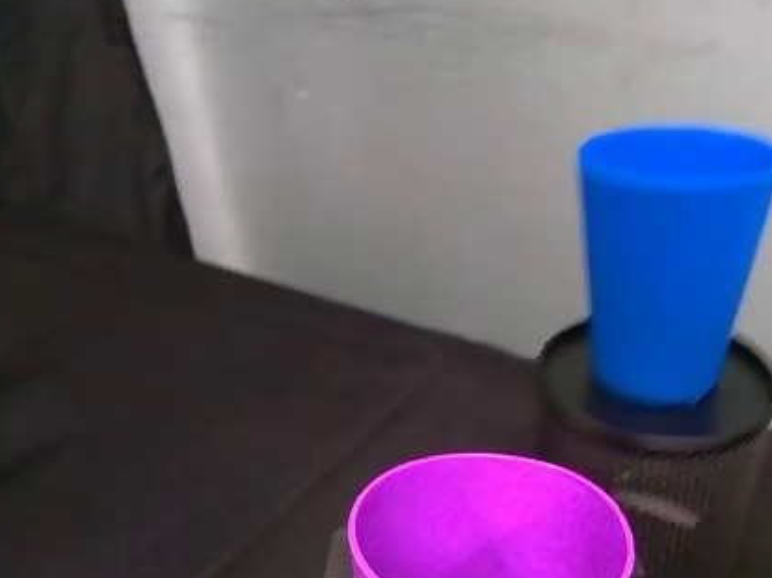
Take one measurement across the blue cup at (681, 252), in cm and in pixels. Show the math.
Real span ≈ 9.5 cm
Endpoints: (681, 127), (681, 404)
Span in the image = 404 - 127 = 277 px
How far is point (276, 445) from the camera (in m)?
0.394
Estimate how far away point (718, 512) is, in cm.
24.6
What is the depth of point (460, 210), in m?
0.796
